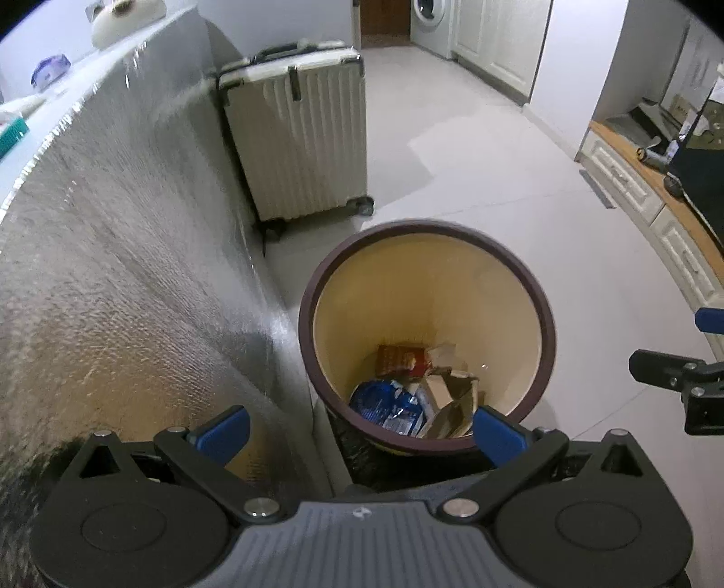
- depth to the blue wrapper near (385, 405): 475 millimetres
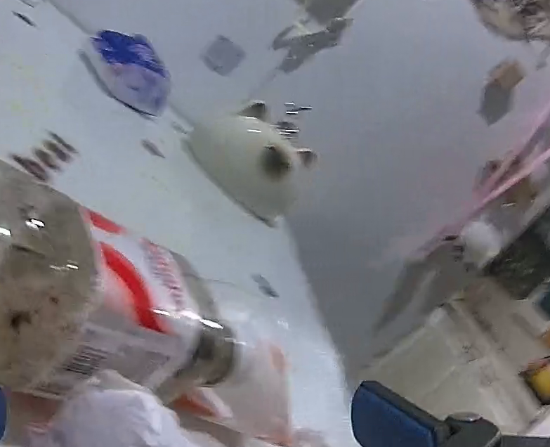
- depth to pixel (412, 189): 973 millimetres
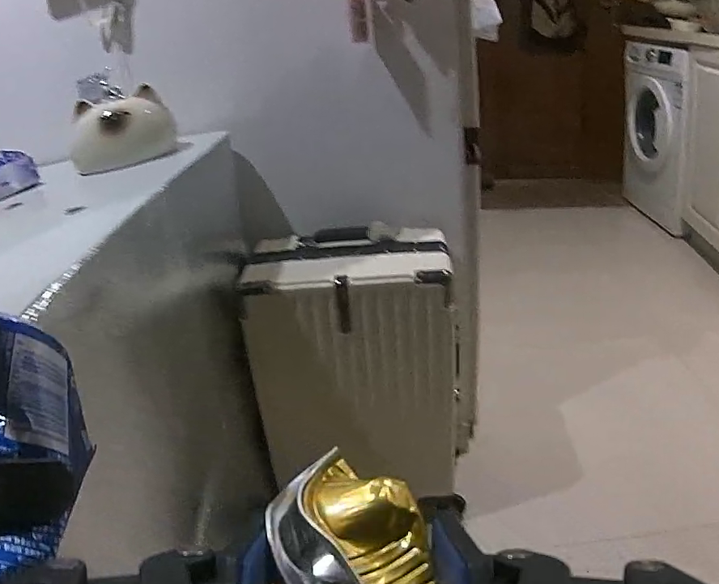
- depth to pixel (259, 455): 1040 millimetres
